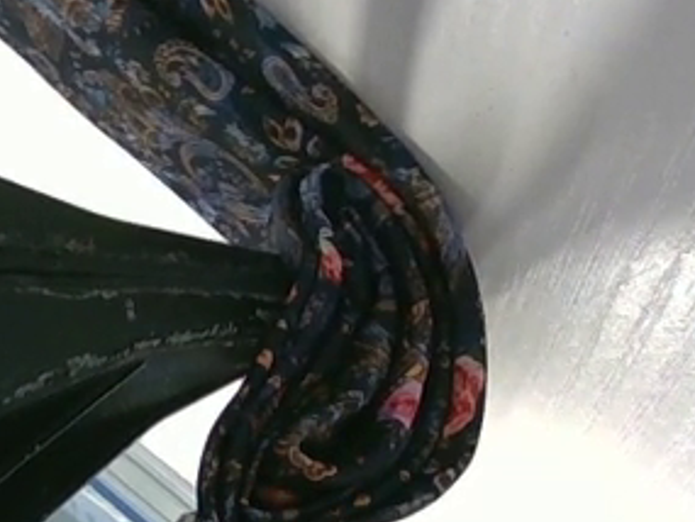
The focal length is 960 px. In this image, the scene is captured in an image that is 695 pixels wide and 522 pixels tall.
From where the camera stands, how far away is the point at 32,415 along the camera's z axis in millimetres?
124

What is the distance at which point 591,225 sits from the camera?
0.13 metres

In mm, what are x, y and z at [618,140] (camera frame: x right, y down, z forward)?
(32, -14, 120)

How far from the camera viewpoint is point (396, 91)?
0.14m

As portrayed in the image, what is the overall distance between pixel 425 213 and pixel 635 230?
0.03m

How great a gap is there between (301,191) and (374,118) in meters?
0.01

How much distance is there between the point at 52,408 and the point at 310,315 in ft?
0.12

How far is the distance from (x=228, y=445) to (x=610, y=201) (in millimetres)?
59

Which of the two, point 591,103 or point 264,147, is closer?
point 591,103

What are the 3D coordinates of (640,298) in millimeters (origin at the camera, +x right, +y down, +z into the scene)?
(39, 5, 134)

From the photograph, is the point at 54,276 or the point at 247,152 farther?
the point at 247,152

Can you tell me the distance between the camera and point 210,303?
5.33 inches

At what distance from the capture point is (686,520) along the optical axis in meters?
0.16

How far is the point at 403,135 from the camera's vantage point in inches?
5.67

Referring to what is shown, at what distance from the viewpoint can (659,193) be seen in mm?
121

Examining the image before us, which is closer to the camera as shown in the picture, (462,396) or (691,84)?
(691,84)

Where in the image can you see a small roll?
[367,371]

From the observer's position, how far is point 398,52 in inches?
5.30
